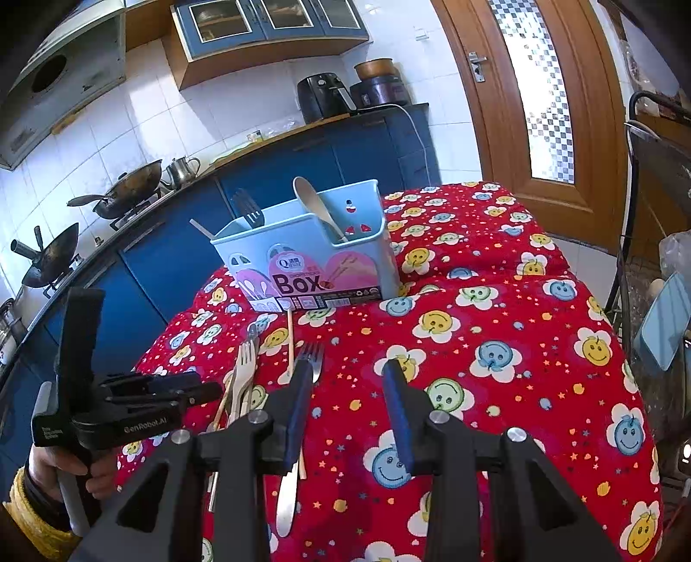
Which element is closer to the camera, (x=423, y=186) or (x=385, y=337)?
(x=385, y=337)

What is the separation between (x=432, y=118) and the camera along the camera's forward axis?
3.997ft

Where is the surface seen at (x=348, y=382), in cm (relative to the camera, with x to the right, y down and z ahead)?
(0.2, 6.3, 19.8)

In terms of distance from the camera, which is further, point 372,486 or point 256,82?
point 256,82

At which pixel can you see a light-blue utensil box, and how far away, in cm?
(311, 260), 25.0 cm

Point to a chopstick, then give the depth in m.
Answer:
(290, 337), 0.258 m

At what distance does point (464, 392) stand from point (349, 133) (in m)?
1.101

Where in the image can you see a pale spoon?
(318,208)

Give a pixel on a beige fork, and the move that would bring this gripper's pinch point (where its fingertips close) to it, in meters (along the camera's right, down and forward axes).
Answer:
[245, 368], offset (-0.098, 0.028, 0.106)

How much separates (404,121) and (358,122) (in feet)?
1.120

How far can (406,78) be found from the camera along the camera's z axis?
3.686 feet

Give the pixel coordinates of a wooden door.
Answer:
(540,87)

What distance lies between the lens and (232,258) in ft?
0.909

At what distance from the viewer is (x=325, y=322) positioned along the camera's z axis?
26.7 cm

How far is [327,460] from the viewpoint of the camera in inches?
5.95

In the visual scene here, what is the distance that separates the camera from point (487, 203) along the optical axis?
36.7 centimetres

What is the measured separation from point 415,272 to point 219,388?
24.3 cm

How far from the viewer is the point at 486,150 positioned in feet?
3.700

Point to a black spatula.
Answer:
[248,212]

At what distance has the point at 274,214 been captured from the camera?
11.52 inches

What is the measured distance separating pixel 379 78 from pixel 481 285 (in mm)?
1426

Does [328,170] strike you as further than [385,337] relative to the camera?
Yes

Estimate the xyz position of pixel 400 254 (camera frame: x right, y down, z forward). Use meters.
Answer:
(0.065, -0.056, 0.315)
